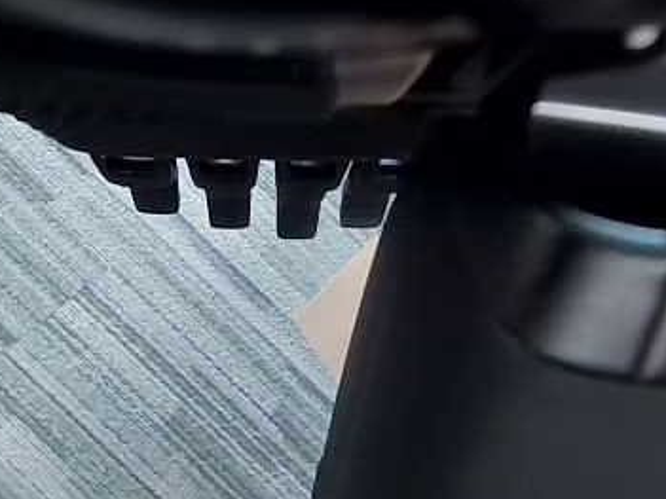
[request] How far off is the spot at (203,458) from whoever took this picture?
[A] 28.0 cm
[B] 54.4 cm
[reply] B
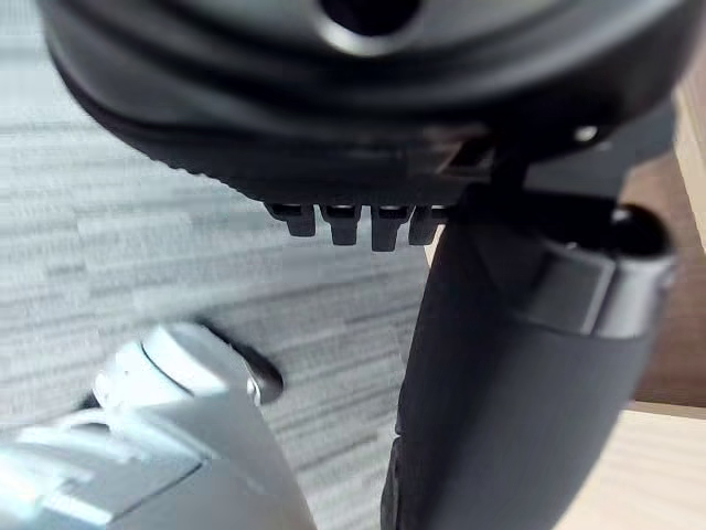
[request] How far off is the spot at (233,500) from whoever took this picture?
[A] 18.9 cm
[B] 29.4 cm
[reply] A
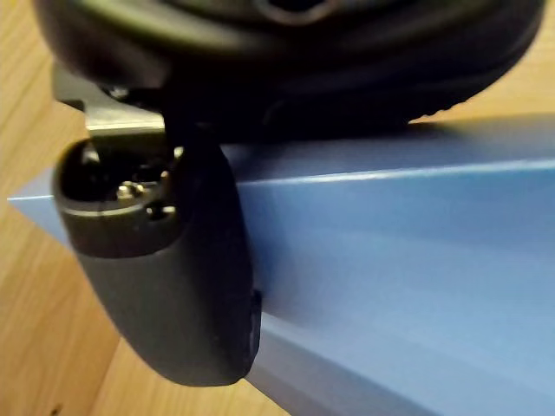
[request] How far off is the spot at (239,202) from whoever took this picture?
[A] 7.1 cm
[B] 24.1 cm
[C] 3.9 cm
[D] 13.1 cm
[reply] A
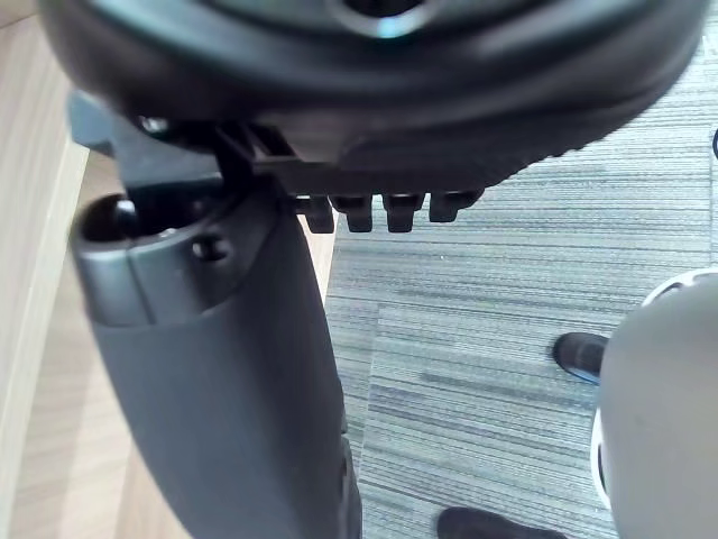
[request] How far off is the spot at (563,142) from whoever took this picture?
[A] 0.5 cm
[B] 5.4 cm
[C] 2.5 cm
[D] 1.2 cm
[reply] B
